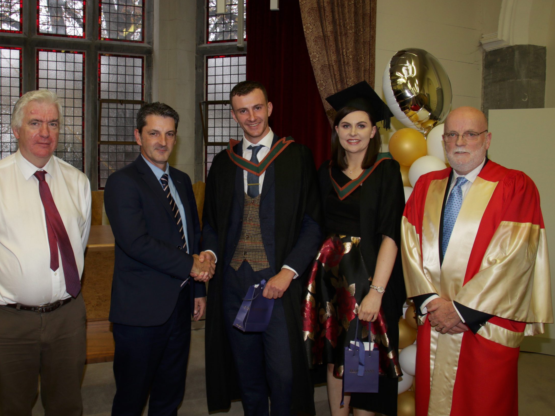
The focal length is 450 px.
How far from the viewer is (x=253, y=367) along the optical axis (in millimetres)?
2120

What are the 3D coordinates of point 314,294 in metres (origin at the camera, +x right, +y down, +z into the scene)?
(0.18, 0.42, 2.17)

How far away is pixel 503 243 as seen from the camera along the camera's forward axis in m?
1.82

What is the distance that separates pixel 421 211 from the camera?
2.03m

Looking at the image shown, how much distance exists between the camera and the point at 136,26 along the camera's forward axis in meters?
6.92

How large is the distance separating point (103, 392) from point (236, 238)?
1.55 meters

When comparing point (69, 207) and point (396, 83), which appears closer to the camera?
point (69, 207)

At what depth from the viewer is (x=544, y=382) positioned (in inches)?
133

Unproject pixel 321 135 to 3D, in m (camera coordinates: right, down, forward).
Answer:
(0.43, -0.71, 4.38)

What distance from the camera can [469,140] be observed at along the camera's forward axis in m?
1.89

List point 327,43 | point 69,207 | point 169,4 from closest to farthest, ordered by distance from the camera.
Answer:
point 69,207 < point 327,43 < point 169,4

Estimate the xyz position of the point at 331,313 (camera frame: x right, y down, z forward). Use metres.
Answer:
(0.25, 0.50, 2.13)

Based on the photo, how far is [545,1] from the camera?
15.3 feet

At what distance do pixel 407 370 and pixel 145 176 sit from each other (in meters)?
1.76

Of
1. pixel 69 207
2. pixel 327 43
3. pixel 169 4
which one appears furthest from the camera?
pixel 169 4

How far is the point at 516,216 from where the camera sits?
1820mm

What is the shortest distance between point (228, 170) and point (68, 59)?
5.82 meters

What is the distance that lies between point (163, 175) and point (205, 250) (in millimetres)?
414

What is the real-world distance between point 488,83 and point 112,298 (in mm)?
4451

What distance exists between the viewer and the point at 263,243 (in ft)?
6.77

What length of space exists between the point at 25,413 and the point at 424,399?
1722mm

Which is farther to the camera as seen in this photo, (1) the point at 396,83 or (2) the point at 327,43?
(2) the point at 327,43

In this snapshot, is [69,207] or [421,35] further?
[421,35]
